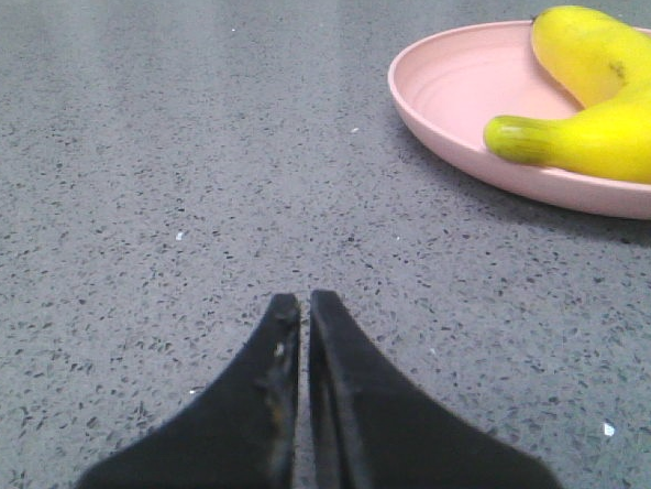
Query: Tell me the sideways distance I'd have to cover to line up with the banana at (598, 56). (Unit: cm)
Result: Right: 15.0 cm.
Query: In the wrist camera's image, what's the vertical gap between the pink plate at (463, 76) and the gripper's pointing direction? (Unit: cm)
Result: Up: 2.8 cm.
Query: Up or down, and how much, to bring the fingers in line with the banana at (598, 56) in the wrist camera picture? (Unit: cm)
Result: Up: 4.4 cm.
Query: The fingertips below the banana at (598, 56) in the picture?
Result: Yes.
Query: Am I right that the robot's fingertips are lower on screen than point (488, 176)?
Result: Yes.
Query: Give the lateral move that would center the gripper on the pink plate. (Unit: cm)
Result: Right: 10.2 cm.
